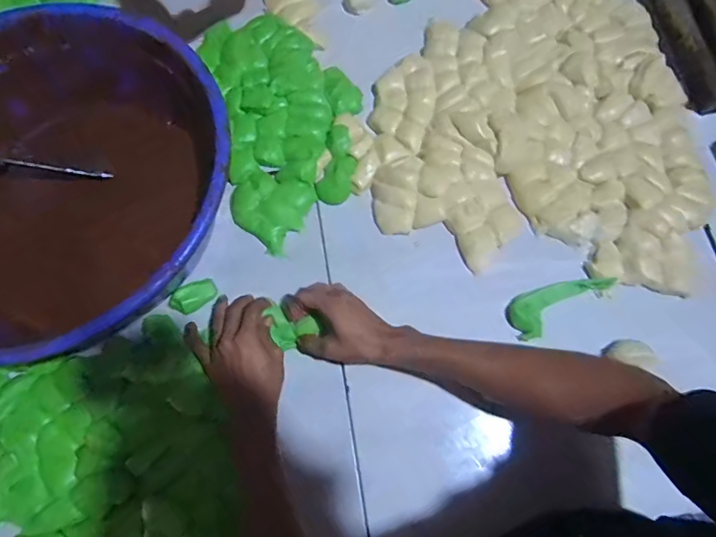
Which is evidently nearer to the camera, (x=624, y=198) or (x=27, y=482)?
(x=27, y=482)

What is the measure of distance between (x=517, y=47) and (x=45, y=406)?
0.77m

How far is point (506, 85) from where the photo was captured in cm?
66.3

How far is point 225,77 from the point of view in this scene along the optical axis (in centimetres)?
67.0

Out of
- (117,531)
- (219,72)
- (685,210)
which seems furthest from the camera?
(219,72)

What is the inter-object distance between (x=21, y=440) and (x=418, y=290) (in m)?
0.50

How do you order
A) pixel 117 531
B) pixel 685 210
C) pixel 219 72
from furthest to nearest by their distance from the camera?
pixel 219 72, pixel 685 210, pixel 117 531

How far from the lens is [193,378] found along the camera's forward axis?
0.52m

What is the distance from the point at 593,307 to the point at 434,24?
0.47 meters

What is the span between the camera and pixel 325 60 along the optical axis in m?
0.69

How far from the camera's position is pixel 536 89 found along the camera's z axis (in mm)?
644

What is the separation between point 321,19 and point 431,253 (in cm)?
40.5

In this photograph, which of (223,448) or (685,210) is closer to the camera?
(223,448)

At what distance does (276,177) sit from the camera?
62.0 cm

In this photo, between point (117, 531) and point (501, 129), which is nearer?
point (117, 531)

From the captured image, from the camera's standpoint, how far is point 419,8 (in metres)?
0.71

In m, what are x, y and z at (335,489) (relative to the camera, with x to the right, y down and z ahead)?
(-0.026, 0.252, 0.526)

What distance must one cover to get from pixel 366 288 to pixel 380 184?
14.1 centimetres

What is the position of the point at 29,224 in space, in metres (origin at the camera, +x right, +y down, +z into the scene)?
(-0.446, -0.059, 0.618)

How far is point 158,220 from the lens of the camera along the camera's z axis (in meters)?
0.73

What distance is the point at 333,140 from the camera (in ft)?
2.06

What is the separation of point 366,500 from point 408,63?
1.893 feet

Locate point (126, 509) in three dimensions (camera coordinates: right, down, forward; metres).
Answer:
(-0.250, 0.261, 0.497)
